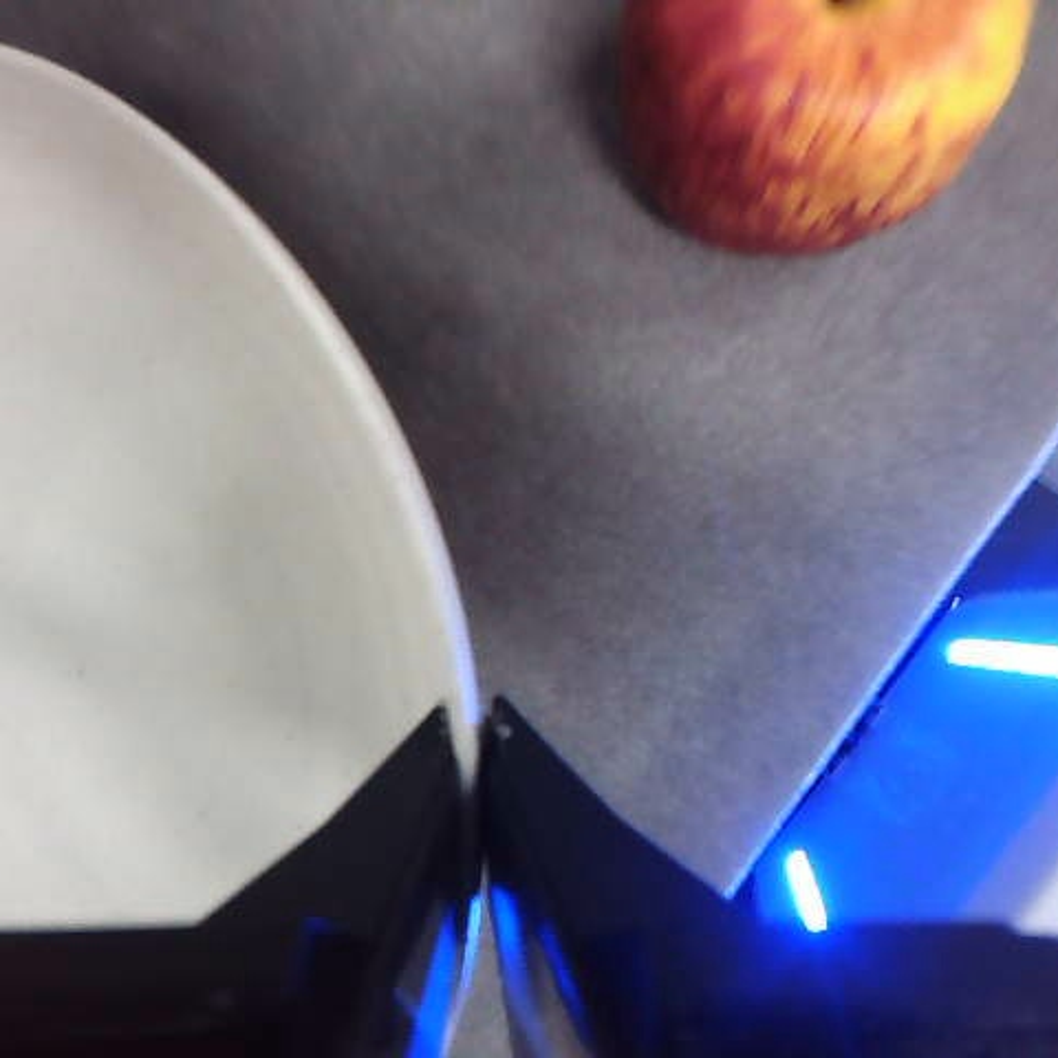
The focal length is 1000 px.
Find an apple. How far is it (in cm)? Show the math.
Location: (821, 111)
Endpoints: (622, 127), (986, 127)
Span in pixels = 986 - 622 = 364 px
Physical span ≈ 6.4 cm
Distance from the camera = focal length * physical span / span in pixels = 1000 * 6.4 / 364 = 17.6 cm
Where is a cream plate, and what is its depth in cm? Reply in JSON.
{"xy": [38, 554], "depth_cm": 18.2}
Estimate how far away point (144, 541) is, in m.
0.170
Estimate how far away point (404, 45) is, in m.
0.235
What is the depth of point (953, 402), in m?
0.214
